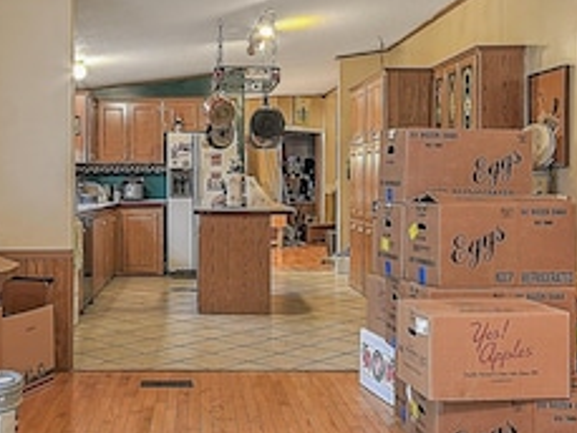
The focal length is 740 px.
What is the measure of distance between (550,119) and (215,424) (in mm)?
2955

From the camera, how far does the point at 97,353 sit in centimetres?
512

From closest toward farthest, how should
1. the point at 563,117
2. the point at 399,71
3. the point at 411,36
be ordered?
the point at 563,117 < the point at 399,71 < the point at 411,36

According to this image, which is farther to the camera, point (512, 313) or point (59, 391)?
point (59, 391)

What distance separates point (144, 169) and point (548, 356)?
7.34 m

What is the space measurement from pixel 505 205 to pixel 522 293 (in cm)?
41

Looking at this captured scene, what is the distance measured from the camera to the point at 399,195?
12.8 ft

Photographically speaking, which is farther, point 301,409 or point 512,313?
point 301,409

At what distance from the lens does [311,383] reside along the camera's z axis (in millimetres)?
4476

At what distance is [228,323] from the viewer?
6.27 meters

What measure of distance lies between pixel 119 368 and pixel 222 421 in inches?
48.6

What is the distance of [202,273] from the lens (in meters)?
6.70

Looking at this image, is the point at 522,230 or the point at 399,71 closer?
the point at 522,230

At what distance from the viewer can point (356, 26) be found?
23.7 feet

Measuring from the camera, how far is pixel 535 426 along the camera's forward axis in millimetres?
3047

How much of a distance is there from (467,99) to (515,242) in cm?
230

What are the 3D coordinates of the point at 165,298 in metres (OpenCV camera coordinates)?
(-1.31, 0.85, 7.60)

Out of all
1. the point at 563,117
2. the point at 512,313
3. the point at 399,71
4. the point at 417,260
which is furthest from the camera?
the point at 399,71

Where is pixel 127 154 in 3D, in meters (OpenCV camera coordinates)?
(-2.18, -0.83, 9.65)

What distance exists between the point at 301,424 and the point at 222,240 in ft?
10.4

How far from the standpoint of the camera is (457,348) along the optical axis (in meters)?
2.96

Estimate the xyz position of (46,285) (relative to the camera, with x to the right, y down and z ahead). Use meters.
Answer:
(-1.52, 0.43, 4.47)

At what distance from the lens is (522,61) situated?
210 inches
